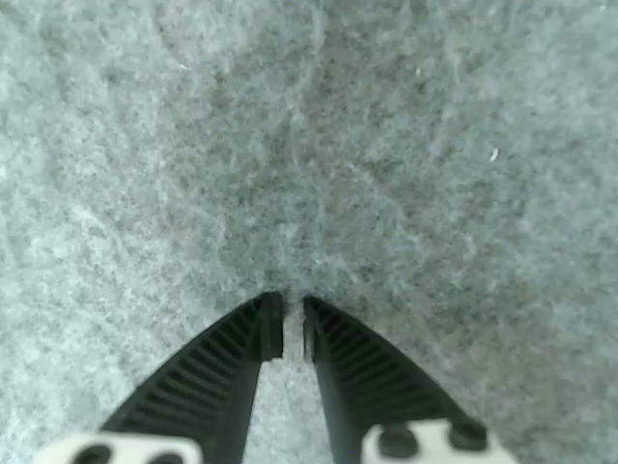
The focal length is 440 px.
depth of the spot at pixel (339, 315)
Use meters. 0.111 m
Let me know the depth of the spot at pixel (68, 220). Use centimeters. 12.2 cm
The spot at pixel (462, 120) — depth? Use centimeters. 10.7 cm
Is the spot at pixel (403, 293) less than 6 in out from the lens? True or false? true
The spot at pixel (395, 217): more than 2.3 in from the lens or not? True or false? true
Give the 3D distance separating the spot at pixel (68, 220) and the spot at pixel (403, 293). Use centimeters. 9.5 cm
